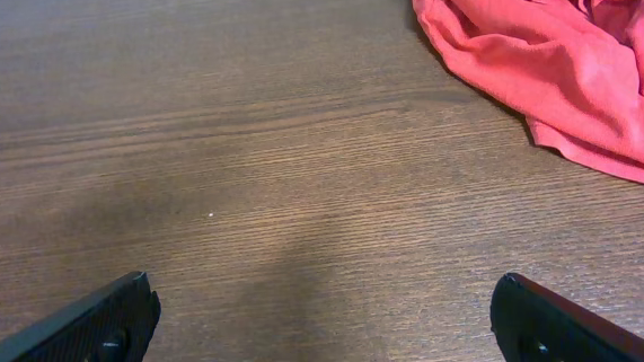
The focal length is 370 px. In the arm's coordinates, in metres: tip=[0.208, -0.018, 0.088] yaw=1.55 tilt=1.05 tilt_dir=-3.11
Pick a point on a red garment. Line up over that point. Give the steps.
Red garment: at (555, 28)
Where the gripper would land: (341, 348)
Gap right in the image ≈ 0.138 m
Gap up in the image ≈ 0.168 m
Image right, in the arm's axes = (cos(yaw), sin(yaw)) = (cos(1.55), sin(1.55)) = (0.021, 1.000)
Image up, in the arm's axes = (-sin(yaw), cos(yaw)) = (-1.000, 0.021)
Move = gap right · image right + gap up · image up = 0.138 · (0.021, 1.000) + 0.168 · (-1.000, 0.021) = (-0.165, 0.142) m
New position = tip + move = (0.208, -0.018) + (-0.165, 0.142) = (0.043, 0.124) m
Length of the move = √((-0.165)² + 0.142²) = 0.218 m
Already lined up (within 0.02 m)? 0.218 ≥ 0.02, so no
